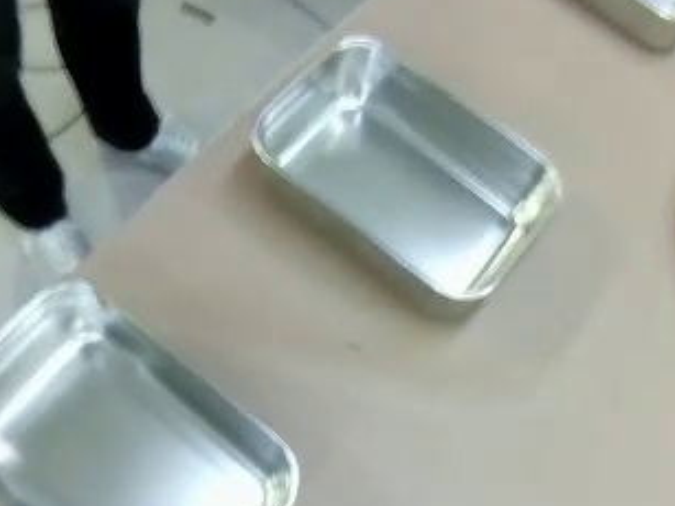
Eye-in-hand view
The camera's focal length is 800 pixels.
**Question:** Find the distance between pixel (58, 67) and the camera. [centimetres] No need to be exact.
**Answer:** about 165 centimetres

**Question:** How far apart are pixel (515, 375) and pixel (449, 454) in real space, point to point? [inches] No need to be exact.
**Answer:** about 3 inches

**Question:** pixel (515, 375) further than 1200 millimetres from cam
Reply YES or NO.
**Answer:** NO

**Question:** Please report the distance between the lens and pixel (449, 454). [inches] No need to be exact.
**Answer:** about 19 inches

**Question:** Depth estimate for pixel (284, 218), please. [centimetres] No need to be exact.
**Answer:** about 53 centimetres

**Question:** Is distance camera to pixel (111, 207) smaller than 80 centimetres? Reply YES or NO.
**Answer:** NO

